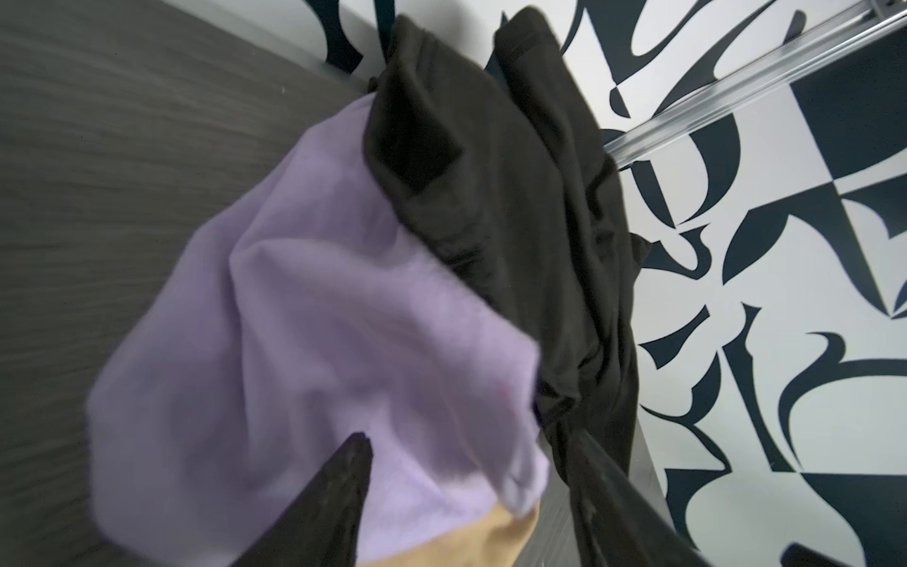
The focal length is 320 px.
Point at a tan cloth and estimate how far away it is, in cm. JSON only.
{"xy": [489, 542], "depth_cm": 15.7}
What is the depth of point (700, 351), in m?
0.472
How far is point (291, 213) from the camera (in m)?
0.109
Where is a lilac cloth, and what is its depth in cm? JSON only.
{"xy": [310, 333], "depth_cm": 9.7}
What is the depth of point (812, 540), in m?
0.412
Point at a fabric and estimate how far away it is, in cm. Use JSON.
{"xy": [549, 233], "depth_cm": 13.6}
